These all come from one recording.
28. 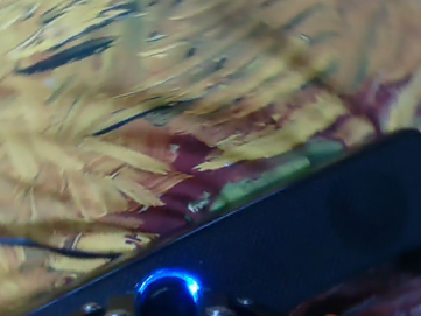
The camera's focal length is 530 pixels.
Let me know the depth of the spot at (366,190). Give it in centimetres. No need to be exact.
As far as I can tell, the spot at (366,190) is 28 cm from the camera.
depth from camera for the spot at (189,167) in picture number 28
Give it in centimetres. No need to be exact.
The depth of the spot at (189,167) in picture number 28 is 33 cm.
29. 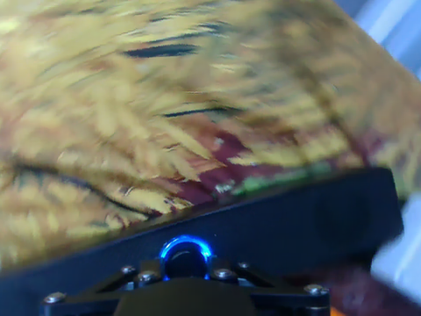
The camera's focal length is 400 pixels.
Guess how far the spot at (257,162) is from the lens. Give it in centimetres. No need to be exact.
Along the camera's viewing axis, the spot at (257,162) is 34 cm out.
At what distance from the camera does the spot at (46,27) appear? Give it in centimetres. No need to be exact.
In camera coordinates, the spot at (46,27) has a depth of 31 cm.
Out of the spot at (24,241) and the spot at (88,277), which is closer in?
Of the spot at (88,277) and the spot at (24,241), the one nearer the lens is the spot at (88,277).
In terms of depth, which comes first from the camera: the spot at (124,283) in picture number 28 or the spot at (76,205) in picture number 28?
Weighing the spot at (124,283) in picture number 28 against the spot at (76,205) in picture number 28 for camera distance, the nearer is the spot at (124,283) in picture number 28.
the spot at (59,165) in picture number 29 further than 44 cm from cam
no
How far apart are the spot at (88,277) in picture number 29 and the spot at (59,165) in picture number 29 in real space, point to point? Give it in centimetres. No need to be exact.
Going straight from the spot at (88,277) in picture number 29 to the spot at (59,165) in picture number 29 covers 10 cm.
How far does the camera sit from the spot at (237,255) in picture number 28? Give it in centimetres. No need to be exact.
The camera is separated from the spot at (237,255) in picture number 28 by 27 cm.
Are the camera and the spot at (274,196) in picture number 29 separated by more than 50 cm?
no
